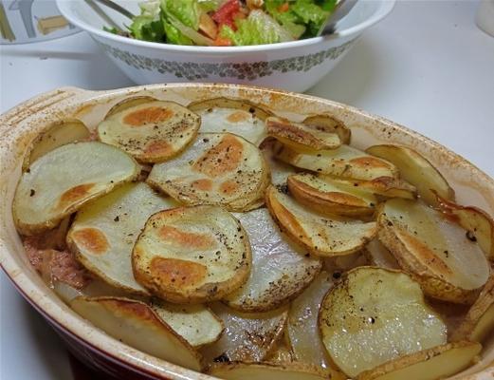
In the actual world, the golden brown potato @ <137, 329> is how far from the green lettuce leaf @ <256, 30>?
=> Best guess: 13.6 in.
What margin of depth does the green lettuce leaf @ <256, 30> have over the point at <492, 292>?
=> Around 9.8 in deeper.
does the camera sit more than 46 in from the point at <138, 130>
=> no
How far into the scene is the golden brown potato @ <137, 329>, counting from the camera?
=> Its depth is about 16.7 in.
